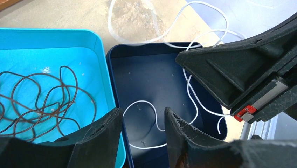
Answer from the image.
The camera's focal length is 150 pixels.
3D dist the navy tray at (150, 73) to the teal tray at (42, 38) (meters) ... 0.173
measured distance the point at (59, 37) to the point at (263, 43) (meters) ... 0.226
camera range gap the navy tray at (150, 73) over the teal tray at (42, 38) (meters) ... 0.099
